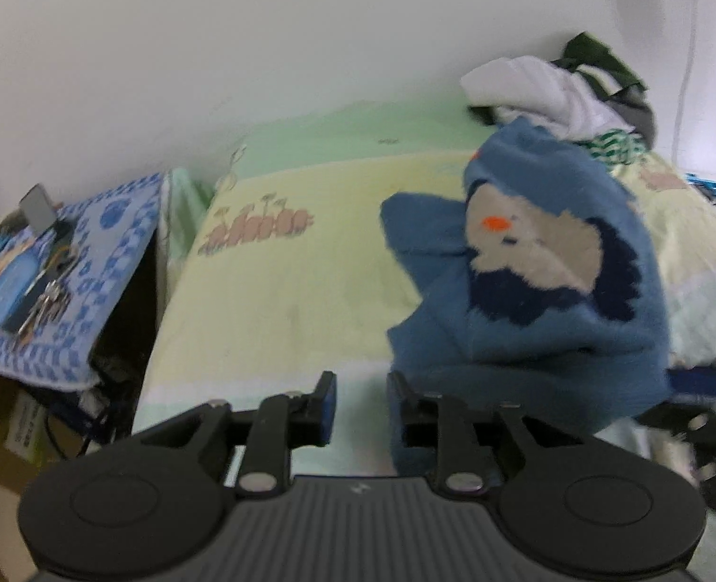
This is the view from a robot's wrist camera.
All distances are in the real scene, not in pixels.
[request] Straight-line distance, pixel (92, 298) to pixel (351, 241)?
[reply] 338 mm
[request] What's the distance from my viewpoint to pixel (213, 569)?
[reply] 36 mm
[request] Which of pixel (471, 138) and pixel (351, 241) is at the greater distance from the camera?
[reply] pixel (471, 138)
[request] Is pixel (92, 298) at a shallower depth than pixel (605, 341)?
[reply] no
[request] Farther one, pixel (574, 141) or pixel (351, 64)?
[reply] pixel (351, 64)
[request] How much distance lies between pixel (351, 64) and pixel (605, 341), point to point?
[reply] 612 mm
